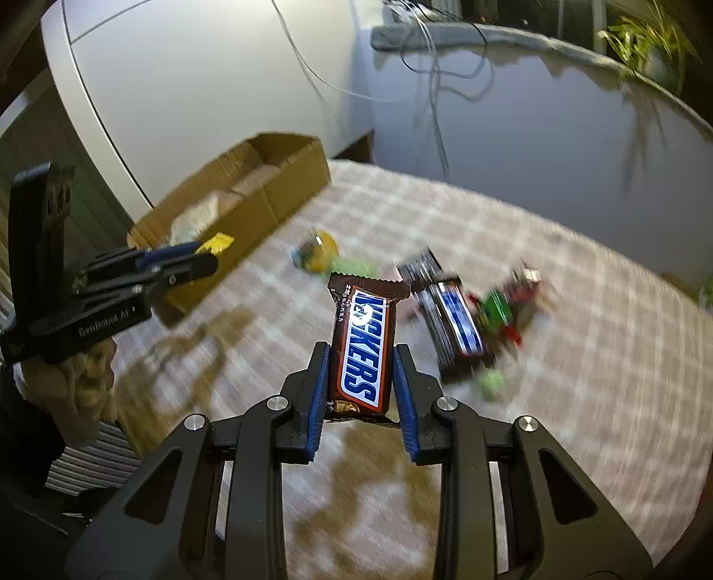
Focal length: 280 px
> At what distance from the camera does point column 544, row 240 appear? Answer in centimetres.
22.5 cm.
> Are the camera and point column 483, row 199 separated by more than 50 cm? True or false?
False.
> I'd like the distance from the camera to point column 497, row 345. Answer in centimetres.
17.9 cm.
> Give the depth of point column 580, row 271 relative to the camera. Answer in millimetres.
196 mm.
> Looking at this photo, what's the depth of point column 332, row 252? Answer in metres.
0.246 m.
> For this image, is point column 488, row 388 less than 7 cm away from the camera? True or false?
False.
